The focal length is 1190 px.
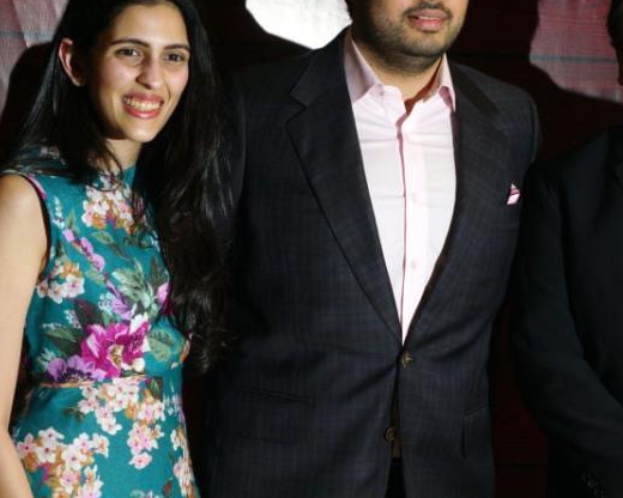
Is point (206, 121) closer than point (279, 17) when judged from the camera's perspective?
Yes

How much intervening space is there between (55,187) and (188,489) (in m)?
0.46

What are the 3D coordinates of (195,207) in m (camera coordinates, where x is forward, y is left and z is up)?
(1.75, 0.17, 0.06)

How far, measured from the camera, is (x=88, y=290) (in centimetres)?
157

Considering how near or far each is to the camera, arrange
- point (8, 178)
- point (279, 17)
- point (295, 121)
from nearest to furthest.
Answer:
point (8, 178) → point (295, 121) → point (279, 17)

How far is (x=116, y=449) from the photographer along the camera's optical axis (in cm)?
158

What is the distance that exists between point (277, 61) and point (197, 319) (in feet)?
1.56

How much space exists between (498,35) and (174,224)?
3.01 feet

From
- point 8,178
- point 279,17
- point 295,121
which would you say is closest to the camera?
point 8,178

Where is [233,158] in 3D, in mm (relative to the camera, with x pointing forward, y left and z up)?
(1844, 119, 138)

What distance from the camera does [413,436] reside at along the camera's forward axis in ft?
5.86

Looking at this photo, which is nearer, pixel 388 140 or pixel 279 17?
pixel 388 140

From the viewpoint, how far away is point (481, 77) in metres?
2.05

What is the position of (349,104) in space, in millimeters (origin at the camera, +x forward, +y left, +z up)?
(1868, -59, 224)

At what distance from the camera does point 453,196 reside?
6.10 feet

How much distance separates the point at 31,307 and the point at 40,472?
0.70 ft

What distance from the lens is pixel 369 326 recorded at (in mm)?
1777

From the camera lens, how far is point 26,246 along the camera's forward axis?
1.53m

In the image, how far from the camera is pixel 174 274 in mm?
1687

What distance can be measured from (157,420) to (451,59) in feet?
3.39

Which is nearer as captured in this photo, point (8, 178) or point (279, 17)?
point (8, 178)

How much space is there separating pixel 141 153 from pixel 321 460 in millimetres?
525

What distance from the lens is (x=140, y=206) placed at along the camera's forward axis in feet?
5.58
